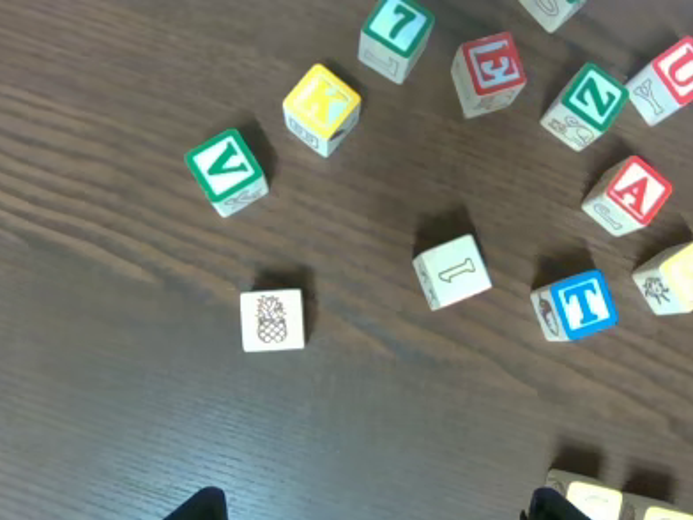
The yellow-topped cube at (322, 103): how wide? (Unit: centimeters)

3.4 centimetres.

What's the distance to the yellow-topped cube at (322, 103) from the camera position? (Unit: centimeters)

29.6 centimetres.

